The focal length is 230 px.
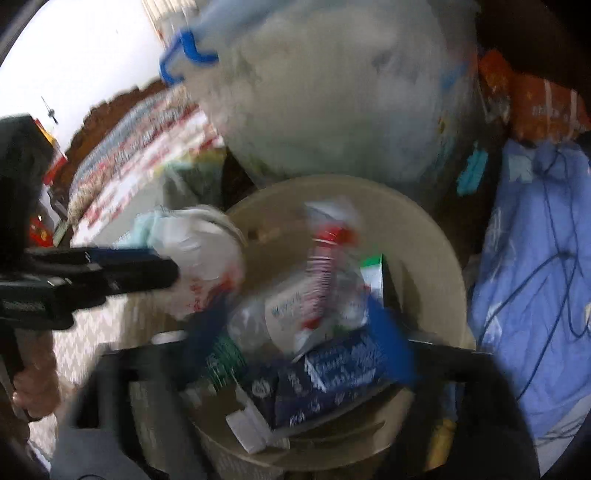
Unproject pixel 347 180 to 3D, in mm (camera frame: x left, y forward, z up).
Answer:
(-41, 175, 46)

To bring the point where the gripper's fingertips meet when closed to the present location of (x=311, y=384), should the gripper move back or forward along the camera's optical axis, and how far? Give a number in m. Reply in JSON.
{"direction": "back", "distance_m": 0.029}

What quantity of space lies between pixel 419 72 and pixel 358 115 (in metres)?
0.072

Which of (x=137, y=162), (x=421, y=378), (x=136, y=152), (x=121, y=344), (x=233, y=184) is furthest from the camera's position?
(x=136, y=152)

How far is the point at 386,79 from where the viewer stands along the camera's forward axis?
0.122 m

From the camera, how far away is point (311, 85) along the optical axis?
15.0 centimetres

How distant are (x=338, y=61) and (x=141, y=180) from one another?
30.92 inches

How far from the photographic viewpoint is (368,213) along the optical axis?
16.9cm

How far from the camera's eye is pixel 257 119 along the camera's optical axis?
0.789 ft

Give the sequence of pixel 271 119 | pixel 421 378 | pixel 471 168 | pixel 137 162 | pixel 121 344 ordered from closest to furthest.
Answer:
pixel 421 378 → pixel 121 344 → pixel 271 119 → pixel 471 168 → pixel 137 162

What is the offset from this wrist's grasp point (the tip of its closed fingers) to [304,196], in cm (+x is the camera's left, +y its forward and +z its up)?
(-0.7, 7.1, 7.3)

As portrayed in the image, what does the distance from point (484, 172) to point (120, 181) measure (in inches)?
55.49

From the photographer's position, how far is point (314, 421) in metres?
0.088

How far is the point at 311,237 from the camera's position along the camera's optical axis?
231mm

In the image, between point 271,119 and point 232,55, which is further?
point 271,119

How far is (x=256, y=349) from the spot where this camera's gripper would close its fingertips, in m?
0.038

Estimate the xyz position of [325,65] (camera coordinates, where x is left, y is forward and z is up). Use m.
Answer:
(-0.022, 0.127, 0.123)

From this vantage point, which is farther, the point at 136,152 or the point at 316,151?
the point at 136,152

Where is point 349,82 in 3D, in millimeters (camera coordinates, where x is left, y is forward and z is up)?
(-39, 133, 112)

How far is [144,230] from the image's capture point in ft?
0.812

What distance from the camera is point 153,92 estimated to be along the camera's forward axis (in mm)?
1543

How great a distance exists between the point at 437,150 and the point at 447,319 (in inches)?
8.61

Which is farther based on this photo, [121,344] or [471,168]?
[471,168]

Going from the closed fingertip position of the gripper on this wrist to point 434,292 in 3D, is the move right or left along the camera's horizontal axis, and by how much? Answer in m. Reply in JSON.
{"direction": "right", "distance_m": 0.086}

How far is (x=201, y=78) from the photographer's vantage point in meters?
0.237

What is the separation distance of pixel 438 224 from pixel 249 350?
365mm

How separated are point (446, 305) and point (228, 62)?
0.884ft
